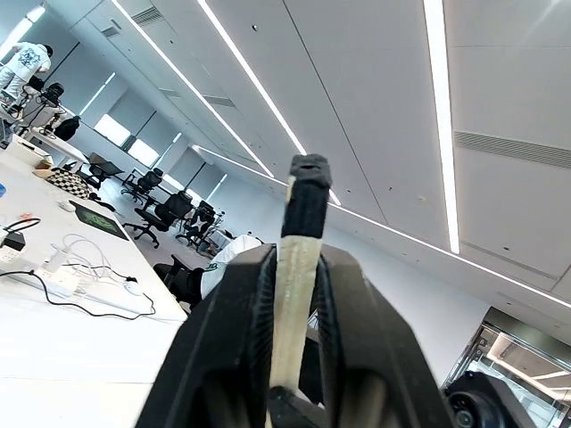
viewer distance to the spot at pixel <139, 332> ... 72.8 centimetres
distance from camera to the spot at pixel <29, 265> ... 62.8 centimetres
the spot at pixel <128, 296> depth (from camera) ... 86.5 centimetres
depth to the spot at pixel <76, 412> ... 41.7 centimetres
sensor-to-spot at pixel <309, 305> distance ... 9.1 centimetres
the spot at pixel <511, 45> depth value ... 159.0 centimetres
